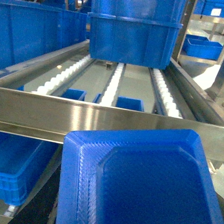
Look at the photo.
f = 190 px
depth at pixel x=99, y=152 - 6.9 cm
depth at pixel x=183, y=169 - 6.2 cm
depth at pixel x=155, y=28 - 69.7 cm
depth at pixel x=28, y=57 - 57.9 cm
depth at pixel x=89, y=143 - 7.1 cm
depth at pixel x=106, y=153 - 6.8 cm
